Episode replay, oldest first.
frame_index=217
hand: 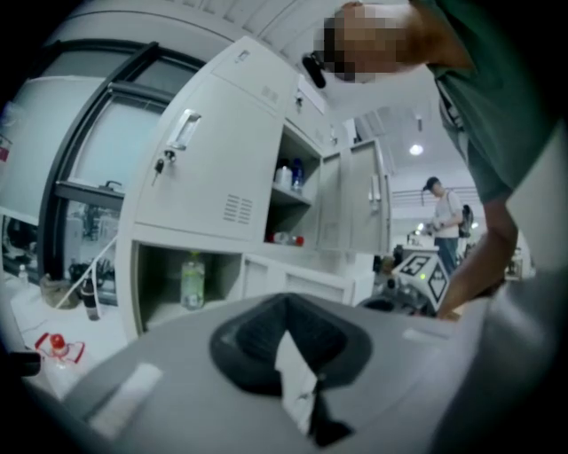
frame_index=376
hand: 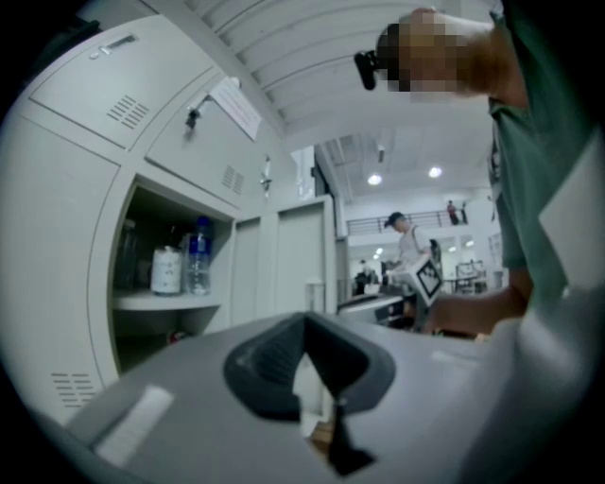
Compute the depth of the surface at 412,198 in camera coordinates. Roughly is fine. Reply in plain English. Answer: 546 centimeters.
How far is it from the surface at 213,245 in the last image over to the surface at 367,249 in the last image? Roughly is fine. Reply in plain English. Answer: Close to 669 centimeters.
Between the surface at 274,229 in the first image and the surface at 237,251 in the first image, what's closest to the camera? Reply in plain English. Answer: The surface at 237,251 in the first image is closer.
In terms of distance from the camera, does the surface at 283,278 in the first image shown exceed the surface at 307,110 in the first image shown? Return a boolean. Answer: false
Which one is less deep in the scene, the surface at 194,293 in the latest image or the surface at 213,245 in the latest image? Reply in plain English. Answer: The surface at 194,293 in the latest image, it seems.
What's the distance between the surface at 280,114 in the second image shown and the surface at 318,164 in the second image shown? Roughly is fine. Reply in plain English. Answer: Looks like 344 centimeters.
